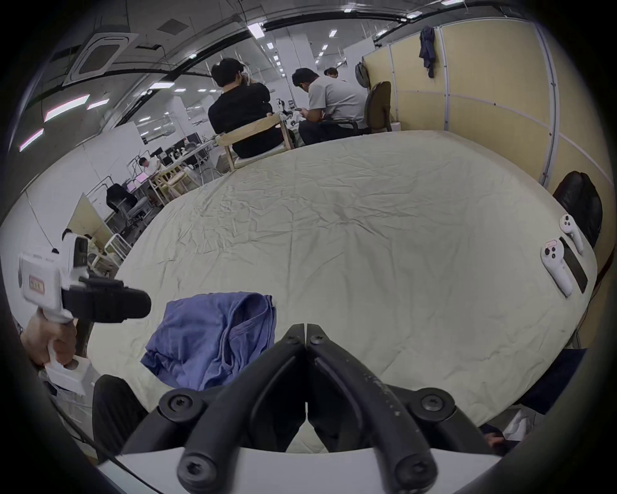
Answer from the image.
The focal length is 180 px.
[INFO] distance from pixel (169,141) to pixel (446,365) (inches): 348.5
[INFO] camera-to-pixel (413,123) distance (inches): 59.2
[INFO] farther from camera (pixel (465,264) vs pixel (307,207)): pixel (307,207)
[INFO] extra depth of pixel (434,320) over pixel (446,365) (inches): 1.8
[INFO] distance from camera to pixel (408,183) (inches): 16.9
